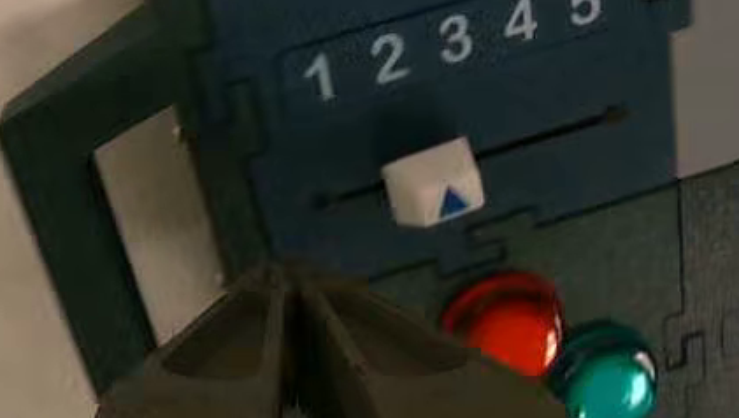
How far is pixel (516, 199) beyond pixel (387, 374) as seen from the camera? No need to be exact. Tell me briefly.
Approximately 9 cm.
How far is pixel (246, 171) beyond pixel (459, 408) as seen from the camera? No need to be exact. Tell me briefly.
Approximately 7 cm.
How far is pixel (710, 334) beyond pixel (706, 0) as seen from the camera? No need to be exact. Tell me briefly.
Approximately 4 cm.
In this image, is pixel (102, 113) over 7.7 cm away from the camera?
Yes.
